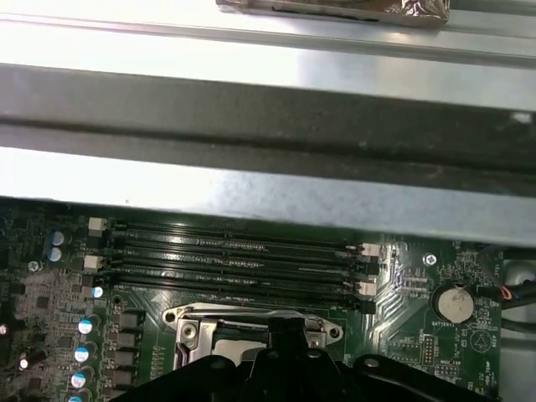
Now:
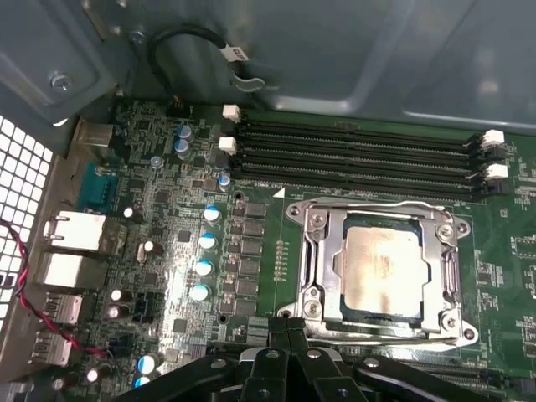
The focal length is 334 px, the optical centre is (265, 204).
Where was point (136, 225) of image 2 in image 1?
[18, 332]
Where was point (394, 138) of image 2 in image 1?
[274, 239]
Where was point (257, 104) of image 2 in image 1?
hidden
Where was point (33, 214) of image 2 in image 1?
out of view
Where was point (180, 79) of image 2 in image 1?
hidden
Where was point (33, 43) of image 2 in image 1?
out of view
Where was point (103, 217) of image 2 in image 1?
out of view
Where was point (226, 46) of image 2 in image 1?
hidden
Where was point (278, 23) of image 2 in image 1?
hidden
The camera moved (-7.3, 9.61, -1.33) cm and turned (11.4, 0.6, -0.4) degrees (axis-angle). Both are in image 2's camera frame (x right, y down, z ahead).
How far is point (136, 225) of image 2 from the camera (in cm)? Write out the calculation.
Match in image 1: (18, 332)
Lens distortion: small
Corrected for the turn = (18, 332) rotated by (-11.4, -0.6, 0.4) degrees = (-15, 415)
Parallax in y = 415 - 225 = 190 px
Pixels from centre = 415 - 204 = 211 px
Depth = (focal length * move down - pixels from centre * move ahead) / parallax = (334 * 9.61 - 211 * (-1.33)) / 190 = (3209.74 - (-280.63)) / 190 = 3490.37 / 190 = 18.4 cm
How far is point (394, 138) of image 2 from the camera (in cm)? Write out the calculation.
Match in image 1: (274, 239)
Lens distortion: small
Corrected for the turn = (274, 239) rotated by (-11.4, -0.6, 0.4) degrees = (270, 309)
Parallax in y = 309 - 138 = 171 px
Pixels from centre = 309 - 204 = 105 px
Depth = (focal length * move down - pixels from centre * move ahead) / parallax = (334 * 9.61 - 105 * (-1.33)) / 171 = (3209.74 - (-139.65)) / 171 = 3349.39 / 171 = 19.6 cm
